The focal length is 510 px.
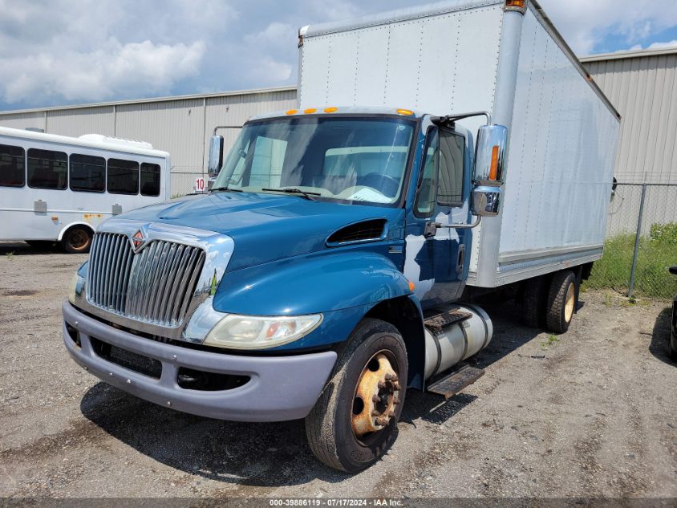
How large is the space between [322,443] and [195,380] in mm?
867

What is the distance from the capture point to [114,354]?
3243 mm

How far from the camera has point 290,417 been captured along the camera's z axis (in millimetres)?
2887

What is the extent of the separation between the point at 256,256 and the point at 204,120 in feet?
77.9

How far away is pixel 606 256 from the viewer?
12.4m

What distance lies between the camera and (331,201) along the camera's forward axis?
12.6 ft

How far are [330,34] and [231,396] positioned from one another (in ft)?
14.3

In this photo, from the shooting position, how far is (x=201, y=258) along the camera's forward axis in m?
2.86

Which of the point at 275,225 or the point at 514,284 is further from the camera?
the point at 514,284

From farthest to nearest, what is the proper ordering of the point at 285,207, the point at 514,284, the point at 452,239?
the point at 514,284
the point at 452,239
the point at 285,207

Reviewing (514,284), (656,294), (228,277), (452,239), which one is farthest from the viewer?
(656,294)

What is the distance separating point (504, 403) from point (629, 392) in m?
1.58

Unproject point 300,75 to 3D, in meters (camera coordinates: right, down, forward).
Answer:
(-0.45, -2.09, 5.97)

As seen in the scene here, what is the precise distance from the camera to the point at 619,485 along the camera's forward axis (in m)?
3.47

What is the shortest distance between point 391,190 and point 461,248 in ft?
4.07

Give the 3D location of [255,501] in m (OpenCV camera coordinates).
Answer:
(-0.49, 1.46, 3.00)

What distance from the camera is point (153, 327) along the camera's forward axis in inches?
115

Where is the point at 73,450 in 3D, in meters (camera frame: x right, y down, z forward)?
(-1.81, 1.34, 3.48)

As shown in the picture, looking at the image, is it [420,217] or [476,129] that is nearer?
[420,217]

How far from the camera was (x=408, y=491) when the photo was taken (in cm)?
323

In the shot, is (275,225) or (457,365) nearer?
(275,225)

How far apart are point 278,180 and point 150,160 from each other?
12.6 metres

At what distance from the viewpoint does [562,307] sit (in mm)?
7479
